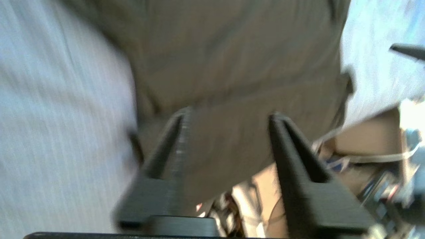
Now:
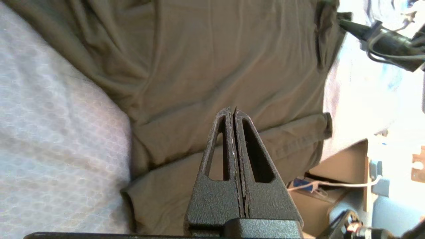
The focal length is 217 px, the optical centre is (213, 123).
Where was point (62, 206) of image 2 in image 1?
[72, 146]
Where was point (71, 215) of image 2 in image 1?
[82, 155]
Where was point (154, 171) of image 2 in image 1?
[160, 115]
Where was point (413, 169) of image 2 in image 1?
out of view
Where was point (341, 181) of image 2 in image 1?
[372, 153]
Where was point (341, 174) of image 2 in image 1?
[372, 146]
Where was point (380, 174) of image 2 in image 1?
[419, 141]
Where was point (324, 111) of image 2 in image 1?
[344, 67]
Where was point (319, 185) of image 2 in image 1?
[350, 163]
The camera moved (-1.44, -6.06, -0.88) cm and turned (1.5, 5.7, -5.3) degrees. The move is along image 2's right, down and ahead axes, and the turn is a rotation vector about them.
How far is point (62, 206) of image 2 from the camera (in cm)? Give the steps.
Match in image 1: (72, 146)
Lens distortion: small
Corrected for the turn = (72, 146) rotated by (-1.5, -5.7, 5.3) degrees = (37, 138)
Shift in y = 138 - 206 = -68 px
Pixels from centre = 138 - 123 = 15 px
Depth = (focal length * move down - pixels from centre * move ahead) / shift = (217 * (-6.06) - 15 * (-0.88)) / (-68) = (-1315.02 - (-13.2)) / (-68) = -1301.82 / (-68) = 19.1 cm
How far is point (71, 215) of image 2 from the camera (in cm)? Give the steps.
Match in image 1: (82, 155)
Lens distortion: small
Corrected for the turn = (82, 155) rotated by (-1.5, -5.7, 5.3) degrees = (47, 149)
Shift in y = 149 - 215 = -66 px
Pixels from centre = 149 - 123 = 26 px
Depth = (focal length * move down - pixels from centre * move ahead) / shift = (217 * (-6.06) - 26 * (-0.88)) / (-66) = (-1315.02 - (-22.88)) / (-66) = -1292.14 / (-66) = 19.6 cm
